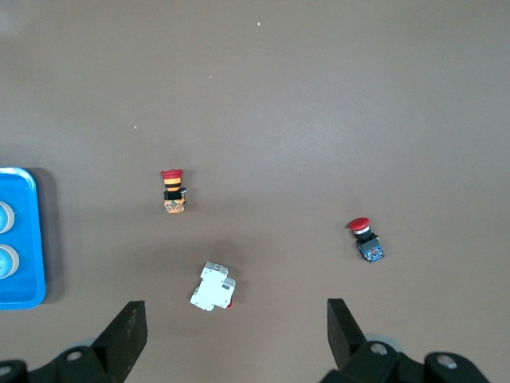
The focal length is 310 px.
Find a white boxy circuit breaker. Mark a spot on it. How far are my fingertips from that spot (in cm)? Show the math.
Where the fingertips would meet: at (236, 305), depth ≈ 16.4 cm
White boxy circuit breaker: at (213, 287), depth ≈ 56.3 cm
Forward = object depth - fingertip depth = 56.3 - 16.4 = 39.9 cm
Right of the fingertips ≈ -6.9 cm
Down from the fingertips ≈ 11.4 cm
Distance = sqrt(forward^2 + right^2 + down^2) = sqrt(39.9^2 + (-6.9)^2 + 11.4^2) = 42.1 cm
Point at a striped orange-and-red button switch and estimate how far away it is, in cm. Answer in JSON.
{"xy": [174, 187], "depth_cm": 55.4}
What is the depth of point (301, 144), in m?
0.573
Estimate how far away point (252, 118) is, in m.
0.568
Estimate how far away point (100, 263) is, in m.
0.595
